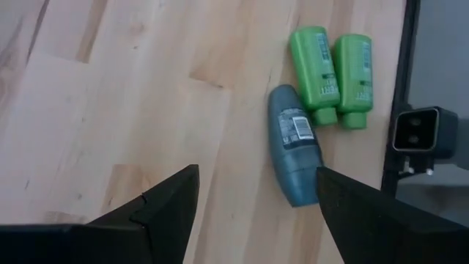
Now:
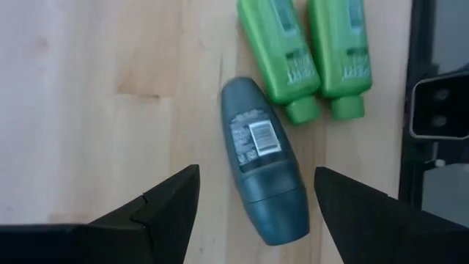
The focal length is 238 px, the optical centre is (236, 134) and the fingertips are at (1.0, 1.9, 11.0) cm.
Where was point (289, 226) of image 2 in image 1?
[313, 192]
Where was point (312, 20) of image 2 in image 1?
[337, 56]
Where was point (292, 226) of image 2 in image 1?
[314, 193]
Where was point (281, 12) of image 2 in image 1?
[322, 46]
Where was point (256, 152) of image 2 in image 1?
[298, 136]
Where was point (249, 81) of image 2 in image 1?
[292, 88]
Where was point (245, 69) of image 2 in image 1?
[286, 81]
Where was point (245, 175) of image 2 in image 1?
[287, 151]
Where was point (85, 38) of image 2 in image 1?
[174, 32]
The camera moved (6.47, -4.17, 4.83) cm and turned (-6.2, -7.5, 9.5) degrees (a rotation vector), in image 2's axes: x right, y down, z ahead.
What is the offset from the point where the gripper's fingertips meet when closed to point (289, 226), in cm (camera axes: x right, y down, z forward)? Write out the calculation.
Same point in image 1: (313, 192)
Lens distortion: small
Without the rotation = (313, 192) rotated by (6.2, 7.5, -9.5) degrees = (354, 151)
Shift in y = 151 - 226 = -75 px
Pixels from centre = 151 - 134 = 17 px
Depth = (focal length * move down - pixels from centre * move ahead) / shift = (238 * (-4.17) - 17 * 4.83) / (-75) = (-992.46 - 82.11) / (-75) = -1074.57 / (-75) = 14.3 cm
Right of the camera = (x - centre x) * depth / focal length = (289 - 236) * 14.3 / 238 = 3.2 cm
Down from the camera = (y - centre y) * depth / focal length = (226 - 134) * 14.3 / 238 = 5.5 cm
Offset = (right, down, depth) - fingertips = (3.2, 5.5, 14.3) - (1.0, 1.9, 11.0) = (2.2, 3.6, 3.3) cm
Between the fingers? no
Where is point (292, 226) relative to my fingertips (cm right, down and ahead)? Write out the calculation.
Same point in image 1: (314, 193)
Lens distortion: small
Without the rotation = (314, 193) rotated by (6.2, 7.5, -9.5) degrees = (355, 152)
Shift in y = 152 - 226 = -74 px
Pixels from centre = 152 - 134 = 18 px
Depth = (focal length * move down - pixels from centre * move ahead) / shift = (238 * (-4.17) - 18 * 4.83) / (-74) = (-992.46 - 86.94) / (-74) = -1079.4 / (-74) = 14.6 cm
Right of the camera = (x - centre x) * depth / focal length = (292 - 236) * 14.6 / 238 = 3.4 cm
Down from the camera = (y - centre y) * depth / focal length = (226 - 134) * 14.6 / 238 = 5.6 cm
Offset = (right, down, depth) - fingertips = (3.4, 5.6, 14.6) - (1.0, 1.9, 11.0) = (2.4, 3.7, 3.6) cm
Between the fingers? no
